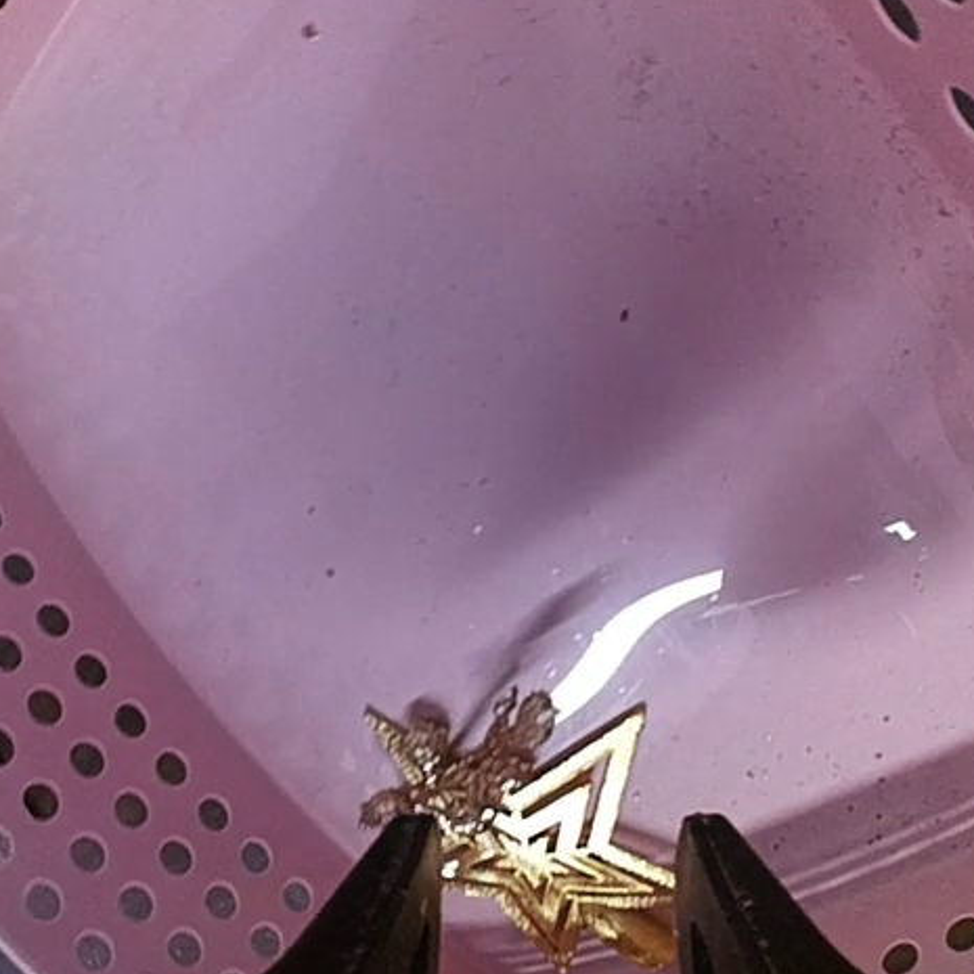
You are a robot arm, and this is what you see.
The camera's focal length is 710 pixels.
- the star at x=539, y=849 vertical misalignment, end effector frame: 4.7 cm down
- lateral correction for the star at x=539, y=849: 0.3 cm left
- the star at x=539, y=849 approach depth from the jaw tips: 3.5 cm
